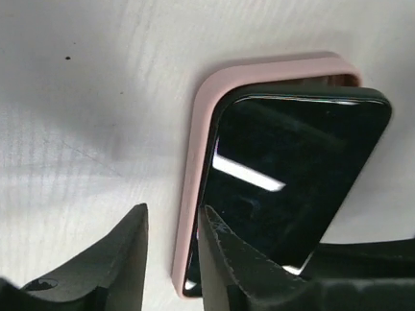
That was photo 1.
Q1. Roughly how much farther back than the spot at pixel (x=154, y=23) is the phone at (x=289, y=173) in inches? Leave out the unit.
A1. 1.9

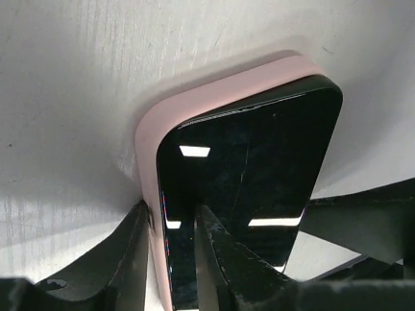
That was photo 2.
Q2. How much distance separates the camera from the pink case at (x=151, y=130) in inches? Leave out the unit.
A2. 4.5

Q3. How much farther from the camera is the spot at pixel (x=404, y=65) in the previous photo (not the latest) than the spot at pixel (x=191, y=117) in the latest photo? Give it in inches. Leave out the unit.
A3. 2.9

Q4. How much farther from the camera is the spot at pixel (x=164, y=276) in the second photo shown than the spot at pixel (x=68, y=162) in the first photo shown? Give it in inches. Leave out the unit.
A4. 1.2

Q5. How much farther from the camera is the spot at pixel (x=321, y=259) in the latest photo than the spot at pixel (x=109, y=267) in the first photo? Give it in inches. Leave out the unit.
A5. 9.9

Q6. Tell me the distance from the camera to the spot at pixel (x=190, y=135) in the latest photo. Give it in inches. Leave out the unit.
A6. 4.6

